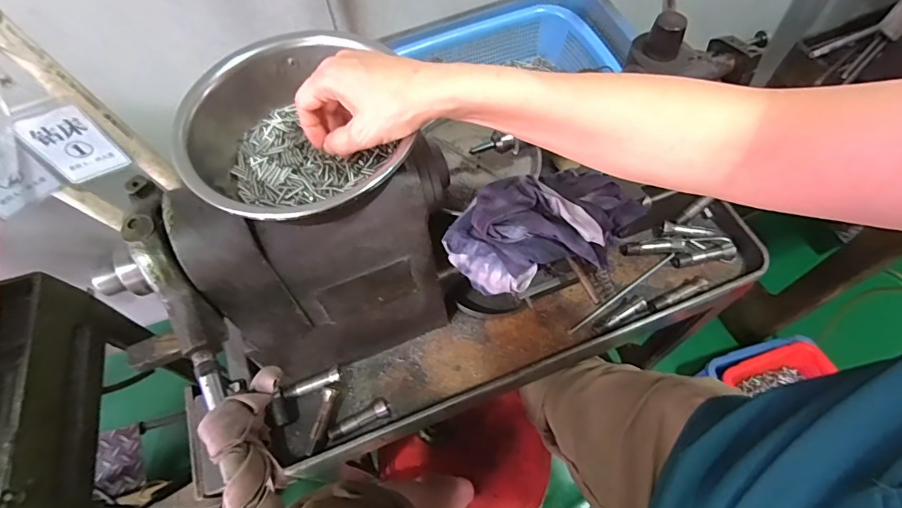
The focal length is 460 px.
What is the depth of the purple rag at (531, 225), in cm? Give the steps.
Opposite edges: (445, 251), (640, 197)
True span ≈ 18.9 cm
Span in the image = √((640 − 445)² + (251 − 197)²) = 202 px
Distance from the camera = focal length × true span ÷ span in the image = 460 × 18.9 ÷ 202 = 43.0 cm
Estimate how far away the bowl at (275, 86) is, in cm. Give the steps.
Opposite edges: (174, 137), (414, 139)
True span ≈ 18.7 cm
Span in the image = √((414 − 174)² + (139 − 137)²) = 240 px
Distance from the camera = focal length × true span ÷ span in the image = 460 × 18.7 ÷ 240 = 35.8 cm
